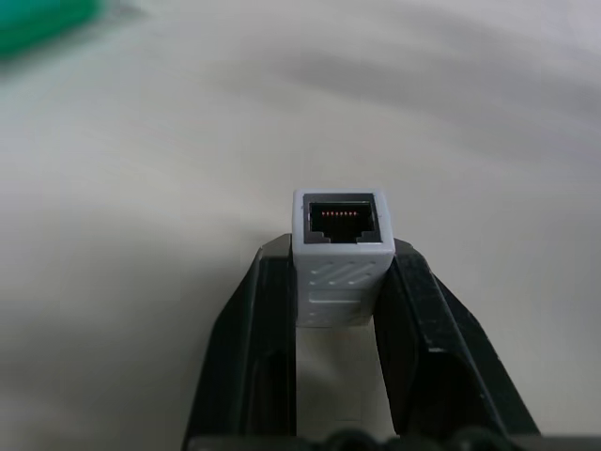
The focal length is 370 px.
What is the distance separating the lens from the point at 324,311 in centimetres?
8.8

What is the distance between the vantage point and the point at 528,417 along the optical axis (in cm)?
5.5

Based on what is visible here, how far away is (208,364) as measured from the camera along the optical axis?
60mm

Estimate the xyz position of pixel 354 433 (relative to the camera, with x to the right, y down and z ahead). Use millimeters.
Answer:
(7, 28, 50)

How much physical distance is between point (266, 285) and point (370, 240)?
2.3 cm

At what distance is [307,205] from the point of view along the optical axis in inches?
3.19

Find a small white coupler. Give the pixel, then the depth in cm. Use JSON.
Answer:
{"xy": [341, 226], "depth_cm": 8.3}

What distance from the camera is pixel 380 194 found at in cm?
8.2

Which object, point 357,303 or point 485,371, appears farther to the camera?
point 357,303

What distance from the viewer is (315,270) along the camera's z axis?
78 mm

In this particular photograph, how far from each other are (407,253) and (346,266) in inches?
0.54

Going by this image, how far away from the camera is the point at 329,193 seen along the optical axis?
0.083m

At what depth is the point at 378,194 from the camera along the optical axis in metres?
0.083

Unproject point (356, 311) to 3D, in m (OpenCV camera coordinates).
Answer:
(0.013, 0.020, 0.088)

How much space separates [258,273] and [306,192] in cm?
2.2
